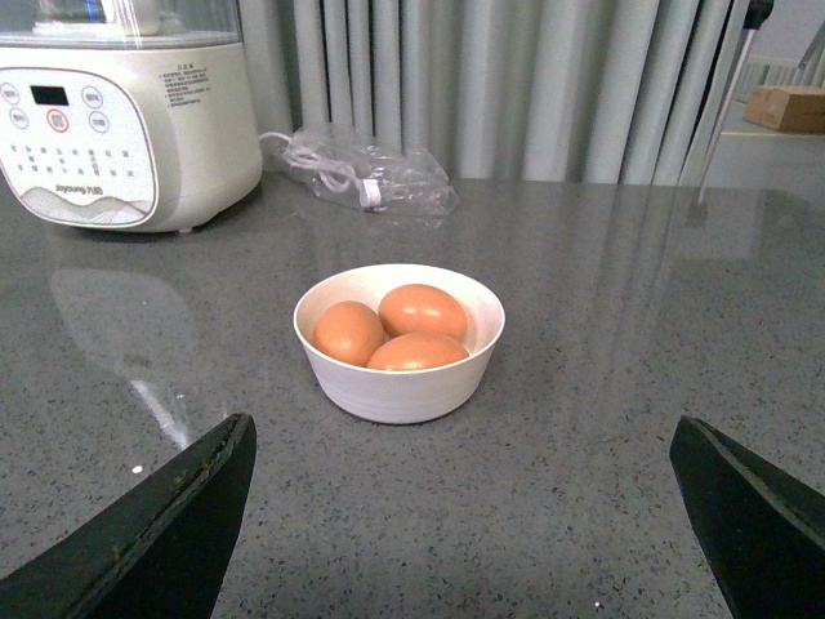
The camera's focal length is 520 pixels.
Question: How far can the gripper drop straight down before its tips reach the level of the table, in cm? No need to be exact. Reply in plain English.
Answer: The tool tip's height over the table is 13 centimetres.

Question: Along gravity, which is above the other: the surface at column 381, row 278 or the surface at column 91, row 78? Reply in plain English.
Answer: The one that's higher is the surface at column 91, row 78.

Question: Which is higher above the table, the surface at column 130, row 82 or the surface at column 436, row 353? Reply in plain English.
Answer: Of the surface at column 130, row 82 and the surface at column 436, row 353, the surface at column 130, row 82 is higher.

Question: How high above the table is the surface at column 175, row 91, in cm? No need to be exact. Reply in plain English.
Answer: The surface at column 175, row 91 is 14 centimetres above the table.

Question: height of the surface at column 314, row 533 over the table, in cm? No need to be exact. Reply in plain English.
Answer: Measured up from the table, the surface at column 314, row 533 is at 0 centimetres.

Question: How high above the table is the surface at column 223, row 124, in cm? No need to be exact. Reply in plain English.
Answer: Measured up from the table, the surface at column 223, row 124 is at 10 centimetres.

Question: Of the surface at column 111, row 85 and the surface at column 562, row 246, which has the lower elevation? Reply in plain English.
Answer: Of the surface at column 111, row 85 and the surface at column 562, row 246, the surface at column 562, row 246 is lower.

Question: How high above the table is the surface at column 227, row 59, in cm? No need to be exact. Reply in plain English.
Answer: Measured up from the table, the surface at column 227, row 59 is at 15 centimetres.

